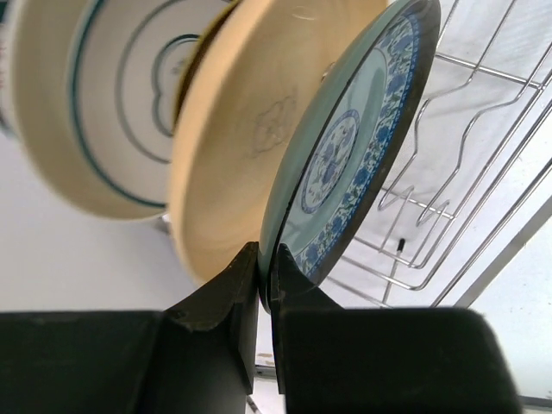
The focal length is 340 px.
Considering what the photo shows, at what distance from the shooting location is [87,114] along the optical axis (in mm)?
180

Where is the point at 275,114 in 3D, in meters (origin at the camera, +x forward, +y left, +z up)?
(0.201, 0.002, 0.058)

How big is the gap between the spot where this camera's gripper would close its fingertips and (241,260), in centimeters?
3.3

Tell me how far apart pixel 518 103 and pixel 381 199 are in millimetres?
126

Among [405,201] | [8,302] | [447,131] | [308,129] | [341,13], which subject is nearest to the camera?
[308,129]

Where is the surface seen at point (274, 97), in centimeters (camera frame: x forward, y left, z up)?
(19.0, 0.2, 6.5)

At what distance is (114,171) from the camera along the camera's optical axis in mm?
210

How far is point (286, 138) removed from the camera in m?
0.225

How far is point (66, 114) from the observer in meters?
0.172

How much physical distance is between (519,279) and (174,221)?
308mm

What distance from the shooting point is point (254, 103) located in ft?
0.577

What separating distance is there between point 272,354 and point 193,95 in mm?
101

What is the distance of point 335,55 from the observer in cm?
20.6

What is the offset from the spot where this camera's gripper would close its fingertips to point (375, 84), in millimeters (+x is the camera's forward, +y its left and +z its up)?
(13, -53, 78)

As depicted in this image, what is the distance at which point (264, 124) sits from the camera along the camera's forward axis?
196 millimetres

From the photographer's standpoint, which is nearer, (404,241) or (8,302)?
(404,241)

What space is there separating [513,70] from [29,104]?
289 mm

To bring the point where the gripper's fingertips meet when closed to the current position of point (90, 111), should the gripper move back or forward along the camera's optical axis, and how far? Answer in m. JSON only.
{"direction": "forward", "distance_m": 0.032}

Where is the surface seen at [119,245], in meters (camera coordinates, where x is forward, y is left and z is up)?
(0.512, 0.242, -0.051)

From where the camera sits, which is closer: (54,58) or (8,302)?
(54,58)

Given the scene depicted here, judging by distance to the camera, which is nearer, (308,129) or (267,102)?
(308,129)

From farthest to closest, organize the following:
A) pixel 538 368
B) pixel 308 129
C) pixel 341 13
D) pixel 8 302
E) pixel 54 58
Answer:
1. pixel 8 302
2. pixel 538 368
3. pixel 341 13
4. pixel 54 58
5. pixel 308 129

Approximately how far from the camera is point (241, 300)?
83 millimetres

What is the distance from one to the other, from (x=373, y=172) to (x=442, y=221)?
0.126 metres

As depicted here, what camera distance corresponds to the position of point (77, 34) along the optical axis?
15.6cm

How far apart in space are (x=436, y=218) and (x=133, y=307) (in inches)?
17.37

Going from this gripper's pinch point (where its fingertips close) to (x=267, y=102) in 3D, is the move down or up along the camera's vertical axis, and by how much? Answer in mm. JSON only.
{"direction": "up", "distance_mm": 77}
